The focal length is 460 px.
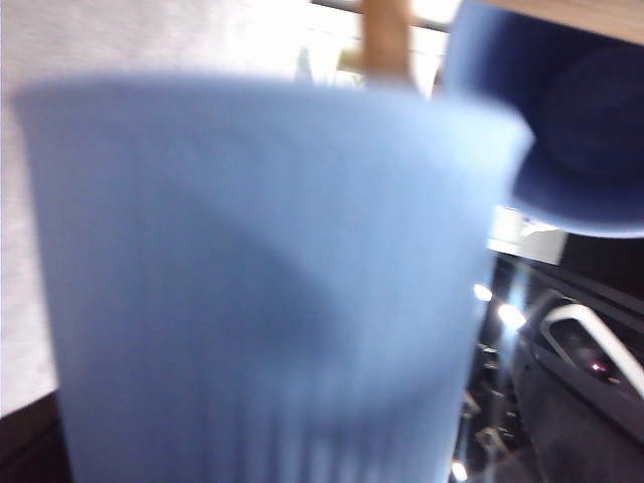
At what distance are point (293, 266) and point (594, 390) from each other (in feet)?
0.198

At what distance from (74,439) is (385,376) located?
47 millimetres

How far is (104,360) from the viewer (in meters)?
0.064

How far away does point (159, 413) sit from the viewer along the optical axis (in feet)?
0.204

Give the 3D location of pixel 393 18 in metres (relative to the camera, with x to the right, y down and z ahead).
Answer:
(0.011, -0.040, 0.082)

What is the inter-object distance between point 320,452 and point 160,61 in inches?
12.16

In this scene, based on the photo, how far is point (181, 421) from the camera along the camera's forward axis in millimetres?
62

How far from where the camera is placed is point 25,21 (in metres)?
0.184

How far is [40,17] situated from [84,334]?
0.619 feet

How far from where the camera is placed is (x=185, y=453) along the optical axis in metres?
0.062

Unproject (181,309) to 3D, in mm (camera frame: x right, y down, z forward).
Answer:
(-19, 9, 58)

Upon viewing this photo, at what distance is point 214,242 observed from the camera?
5.6cm

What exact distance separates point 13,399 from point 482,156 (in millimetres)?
276

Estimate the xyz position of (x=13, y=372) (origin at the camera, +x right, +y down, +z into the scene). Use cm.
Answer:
(-16.4, 6.7, 23.4)

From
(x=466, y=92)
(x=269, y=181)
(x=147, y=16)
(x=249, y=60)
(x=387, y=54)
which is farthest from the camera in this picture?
(x=249, y=60)

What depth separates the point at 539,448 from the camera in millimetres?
85

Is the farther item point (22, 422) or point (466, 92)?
point (466, 92)

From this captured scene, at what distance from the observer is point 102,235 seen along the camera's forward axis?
60 mm

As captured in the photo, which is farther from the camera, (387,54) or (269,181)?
(387,54)

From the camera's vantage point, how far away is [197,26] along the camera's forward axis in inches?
13.89

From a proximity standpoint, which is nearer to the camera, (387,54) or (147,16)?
(387,54)

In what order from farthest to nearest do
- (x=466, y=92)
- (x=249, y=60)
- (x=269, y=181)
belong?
1. (x=249, y=60)
2. (x=466, y=92)
3. (x=269, y=181)

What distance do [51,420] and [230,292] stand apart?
0.039 metres
